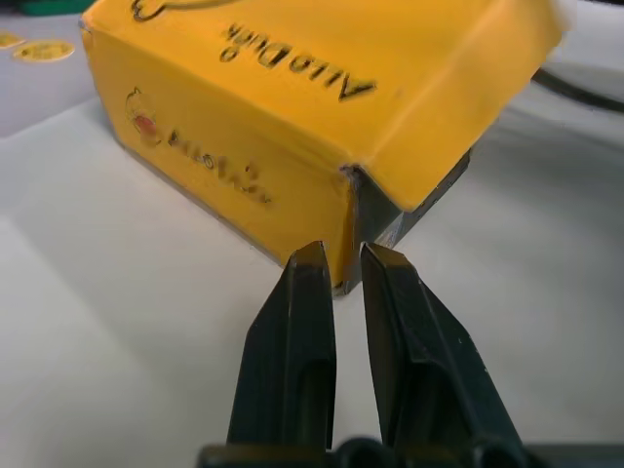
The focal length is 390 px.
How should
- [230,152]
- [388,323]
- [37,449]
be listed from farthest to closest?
[230,152], [37,449], [388,323]

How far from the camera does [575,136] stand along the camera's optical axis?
0.867 ft

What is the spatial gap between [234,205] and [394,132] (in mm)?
85

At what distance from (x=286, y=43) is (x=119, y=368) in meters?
0.137

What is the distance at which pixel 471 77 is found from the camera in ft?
0.450

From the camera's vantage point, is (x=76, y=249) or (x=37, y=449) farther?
(x=76, y=249)

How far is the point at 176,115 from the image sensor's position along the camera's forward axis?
174 millimetres

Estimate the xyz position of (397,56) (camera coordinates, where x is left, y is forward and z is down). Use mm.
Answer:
(-30, 134, -63)

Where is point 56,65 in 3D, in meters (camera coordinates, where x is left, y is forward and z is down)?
(0.189, 0.283, -0.126)

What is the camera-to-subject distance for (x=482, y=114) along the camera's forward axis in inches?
5.67

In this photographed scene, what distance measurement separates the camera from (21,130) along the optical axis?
0.740ft

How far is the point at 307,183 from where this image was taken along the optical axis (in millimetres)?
137

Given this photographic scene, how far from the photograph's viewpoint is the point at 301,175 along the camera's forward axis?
0.137m

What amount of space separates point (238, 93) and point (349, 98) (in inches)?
1.72

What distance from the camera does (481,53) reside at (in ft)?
0.448

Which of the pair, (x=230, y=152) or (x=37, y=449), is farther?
(x=230, y=152)

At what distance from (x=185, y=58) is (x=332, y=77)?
0.068m

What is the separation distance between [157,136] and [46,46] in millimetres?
201

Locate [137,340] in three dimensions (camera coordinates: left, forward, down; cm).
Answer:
(6.4, 14.3, 4.0)

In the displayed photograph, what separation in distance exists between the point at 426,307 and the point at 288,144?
0.084 m

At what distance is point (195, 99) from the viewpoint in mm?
159

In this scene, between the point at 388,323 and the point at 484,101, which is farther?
the point at 484,101

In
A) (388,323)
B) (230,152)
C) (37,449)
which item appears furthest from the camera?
(230,152)
